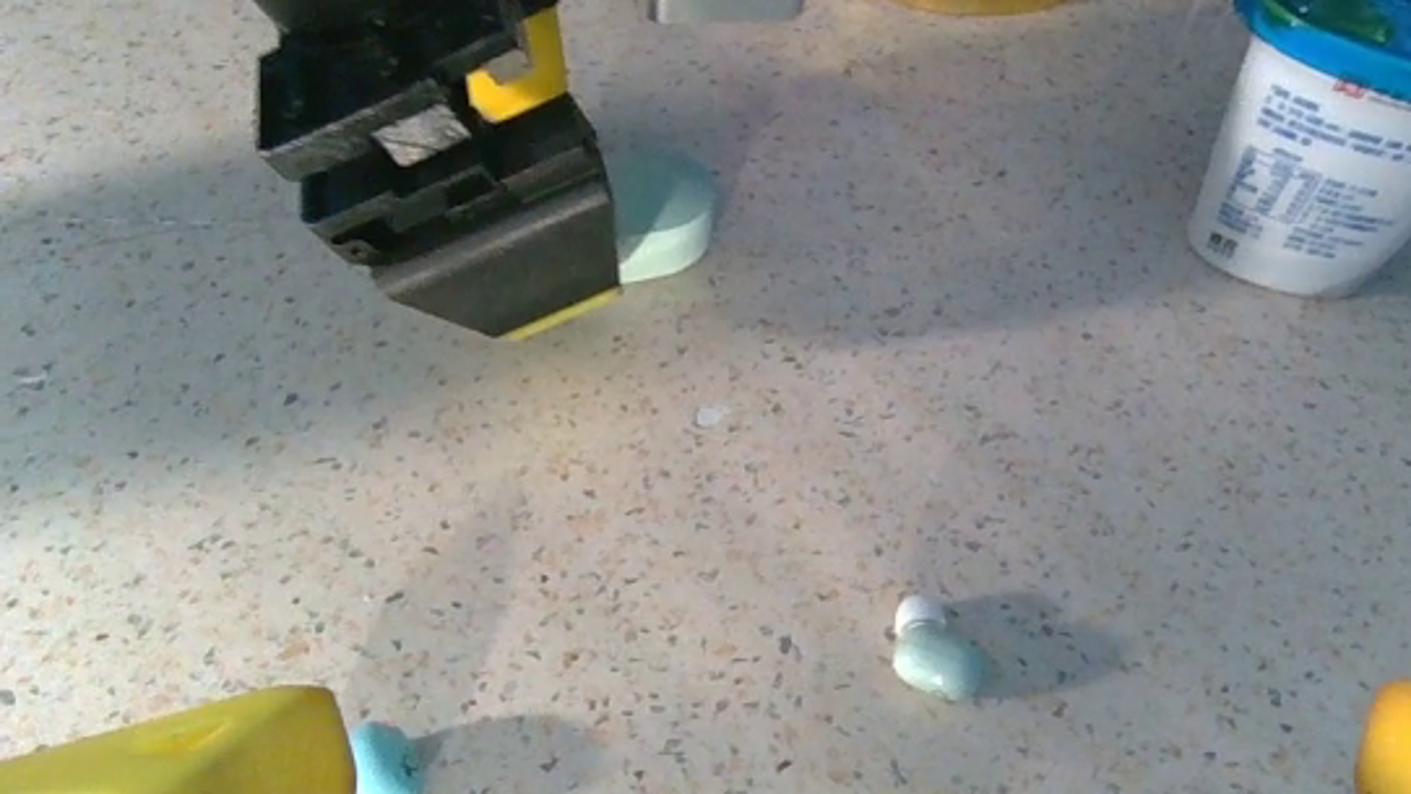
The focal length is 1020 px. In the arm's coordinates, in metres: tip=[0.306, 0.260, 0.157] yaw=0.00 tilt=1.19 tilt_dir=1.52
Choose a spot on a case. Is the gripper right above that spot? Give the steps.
Case: pixel (665, 219)
Going straight down, the gripper lands: below the image
Gap right in the image ~ -0.043 m
Gap up in the image ~ 0.211 m
Image right, in the arm's axes = (cos(yaw), sin(yaw)) = (cos(0.00), sin(0.00)) = (1.000, 0.000)
Image up, in the arm's axes = (-sin(yaw), cos(yaw)) = (0.000, 1.000)
Move = gap right * image right + gap up * image up = -0.043 * (1.000, 0.000) + 0.211 * (0.000, 1.000) = (-0.043, 0.211) m
Target = tip + move = (0.306, 0.260) + (-0.043, 0.211) = (0.263, 0.471) m
Length of the move = sqrt((-0.043)**2 + 0.211**2) = 0.215 m
Lined up (within 0.02 m)? 0.215 >= 0.02, so no
